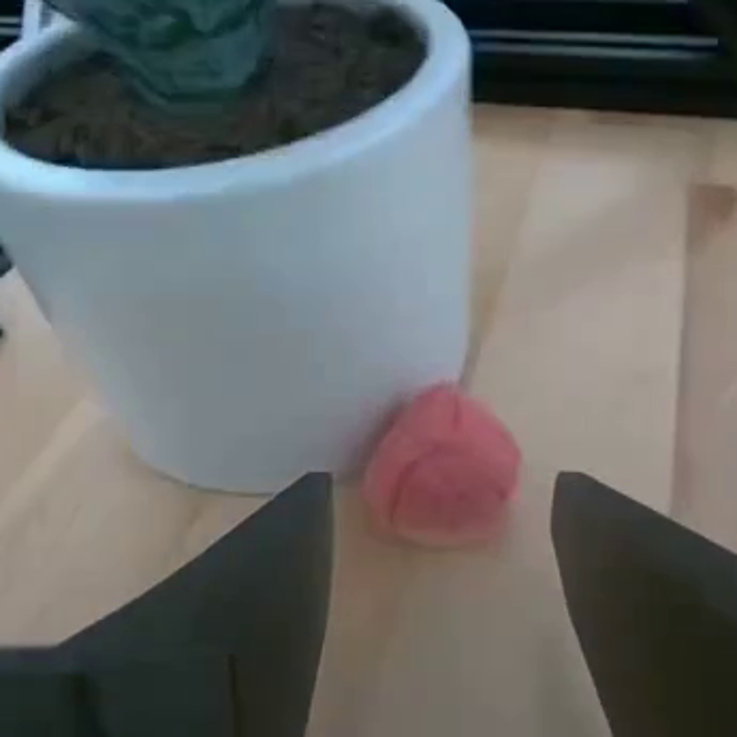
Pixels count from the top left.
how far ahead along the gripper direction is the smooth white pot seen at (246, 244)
Roughly 0.6 centimetres.
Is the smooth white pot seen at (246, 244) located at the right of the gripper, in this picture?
No.
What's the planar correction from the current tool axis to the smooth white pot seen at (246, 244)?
Left: 3.1 centimetres, up: 3.8 centimetres.
